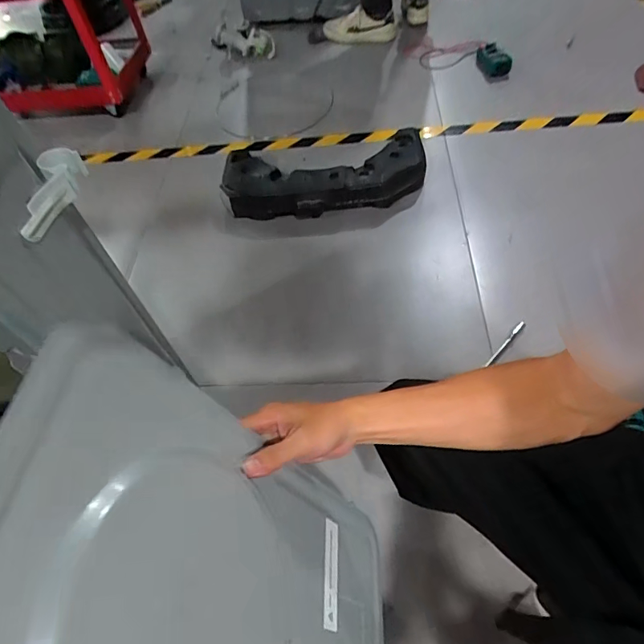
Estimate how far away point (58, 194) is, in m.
0.293
